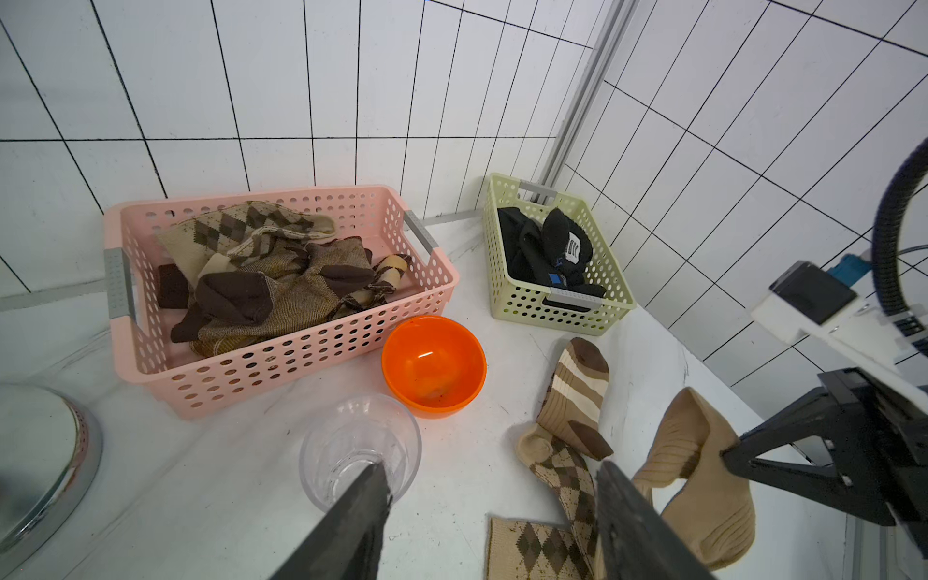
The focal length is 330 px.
(1) how much further does the gripper need to advance to be level with the pink basket @ (281, 362)
Spell it out.
Solution: seven inches
(2) Please find the distance between the green basket @ (557, 311) and the gripper's fingertips. Spell it out.
Solution: sixteen inches
(3) Could you tell me how far to the left or right the pink basket @ (281, 362) is from the fingers? Spell it out.
Solution: seven inches left
(4) Which way is the orange bowl @ (434, 367) from the fingertips, left or right, and how far? Spell it out.
Solution: two inches left
(5) how far till the fingertips are even with the orange bowl @ (434, 367)
Spell it out.
Solution: nine inches
